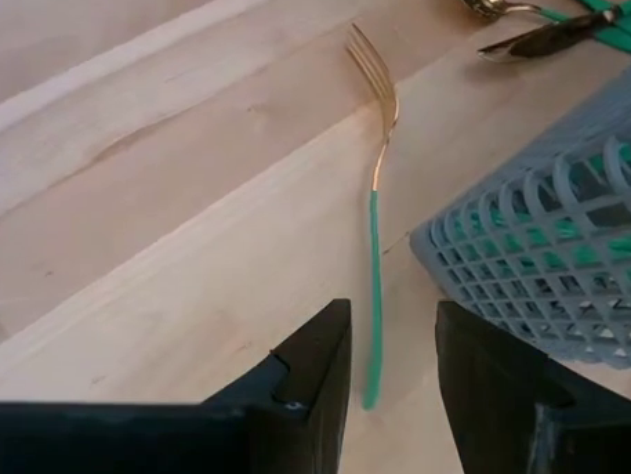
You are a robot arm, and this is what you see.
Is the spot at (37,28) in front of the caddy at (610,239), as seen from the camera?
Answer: No.
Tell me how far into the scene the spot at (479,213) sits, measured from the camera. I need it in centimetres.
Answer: About 17.9cm.
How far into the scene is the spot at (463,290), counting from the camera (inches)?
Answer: 8.9in.
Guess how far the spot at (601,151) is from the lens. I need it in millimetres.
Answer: That's 121mm.
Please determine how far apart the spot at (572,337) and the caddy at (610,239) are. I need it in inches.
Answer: roughly 2.5in
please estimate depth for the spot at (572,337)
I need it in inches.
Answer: About 6.9in.
